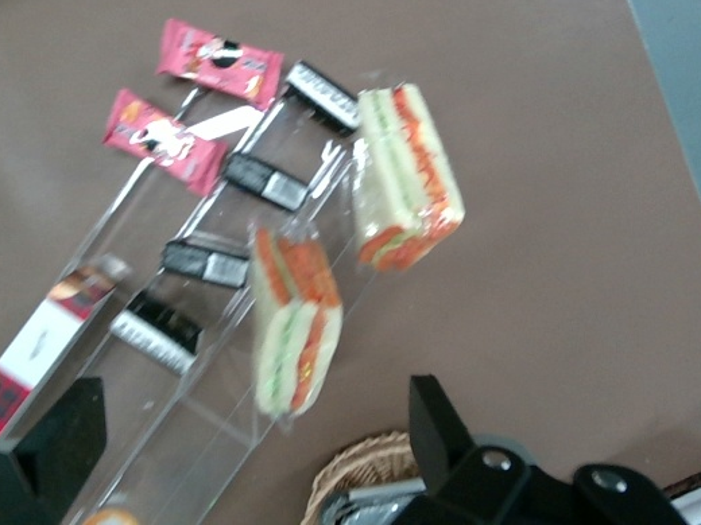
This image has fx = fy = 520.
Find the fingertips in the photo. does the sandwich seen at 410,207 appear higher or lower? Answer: higher
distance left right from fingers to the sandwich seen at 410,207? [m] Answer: right by 0.083 m
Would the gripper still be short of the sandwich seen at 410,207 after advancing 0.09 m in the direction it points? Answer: yep
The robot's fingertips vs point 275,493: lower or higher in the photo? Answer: higher
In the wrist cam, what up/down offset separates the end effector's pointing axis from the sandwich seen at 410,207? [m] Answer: up by 0.027 m
